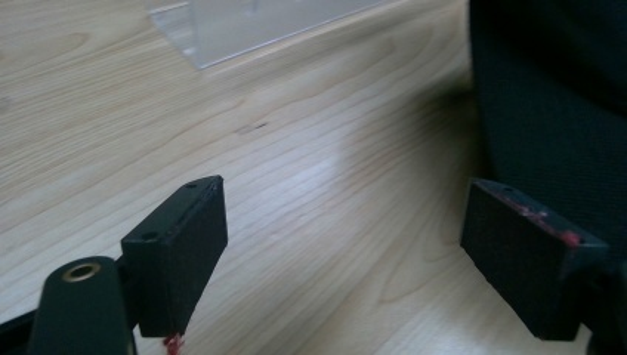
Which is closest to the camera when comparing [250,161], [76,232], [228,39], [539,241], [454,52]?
[539,241]

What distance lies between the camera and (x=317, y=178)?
16.8 cm

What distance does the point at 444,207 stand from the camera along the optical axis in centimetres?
17.2

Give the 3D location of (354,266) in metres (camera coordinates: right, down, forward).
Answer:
(0.018, 0.040, 0.146)

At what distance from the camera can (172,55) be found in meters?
0.197

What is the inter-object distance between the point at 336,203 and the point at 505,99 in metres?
0.094

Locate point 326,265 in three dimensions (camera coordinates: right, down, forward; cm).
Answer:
(0.6, 3.9, 14.4)

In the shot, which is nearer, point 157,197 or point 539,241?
point 539,241

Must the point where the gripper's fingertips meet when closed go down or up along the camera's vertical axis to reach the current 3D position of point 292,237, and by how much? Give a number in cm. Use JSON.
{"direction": "down", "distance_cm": 2.0}

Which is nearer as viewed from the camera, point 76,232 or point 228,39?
point 76,232

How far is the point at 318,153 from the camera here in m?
0.177

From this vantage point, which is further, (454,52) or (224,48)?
(454,52)

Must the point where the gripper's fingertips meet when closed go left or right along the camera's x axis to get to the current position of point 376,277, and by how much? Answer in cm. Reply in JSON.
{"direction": "right", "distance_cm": 1.9}

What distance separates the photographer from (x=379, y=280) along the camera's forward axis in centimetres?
14.4

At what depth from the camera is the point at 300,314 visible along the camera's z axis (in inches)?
5.17

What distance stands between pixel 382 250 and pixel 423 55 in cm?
16.6

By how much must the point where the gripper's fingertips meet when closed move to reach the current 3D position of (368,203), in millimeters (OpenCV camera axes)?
(19, 6, 52)

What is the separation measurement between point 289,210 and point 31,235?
4.17 inches

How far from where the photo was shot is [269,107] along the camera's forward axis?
7.43 inches

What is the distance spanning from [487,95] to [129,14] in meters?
0.224

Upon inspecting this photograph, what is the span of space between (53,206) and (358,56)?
0.197 meters

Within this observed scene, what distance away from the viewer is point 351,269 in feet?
0.475

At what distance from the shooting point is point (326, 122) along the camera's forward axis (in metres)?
0.190

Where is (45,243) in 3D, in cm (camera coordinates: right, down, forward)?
(-10.9, 2.6, 12.9)

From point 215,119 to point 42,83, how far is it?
0.301 feet

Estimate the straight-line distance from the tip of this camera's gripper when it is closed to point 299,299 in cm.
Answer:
5.1

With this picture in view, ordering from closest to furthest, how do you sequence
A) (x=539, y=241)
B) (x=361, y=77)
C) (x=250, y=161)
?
(x=539, y=241) → (x=250, y=161) → (x=361, y=77)
